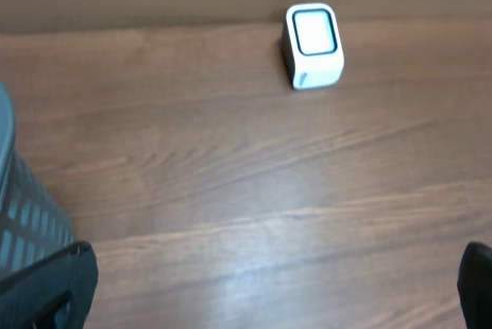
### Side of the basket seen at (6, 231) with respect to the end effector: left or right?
Left.

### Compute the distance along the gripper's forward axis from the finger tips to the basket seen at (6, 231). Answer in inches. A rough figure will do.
About 5 inches.

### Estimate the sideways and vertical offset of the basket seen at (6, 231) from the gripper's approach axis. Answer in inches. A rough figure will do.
8 inches left, 4 inches down.

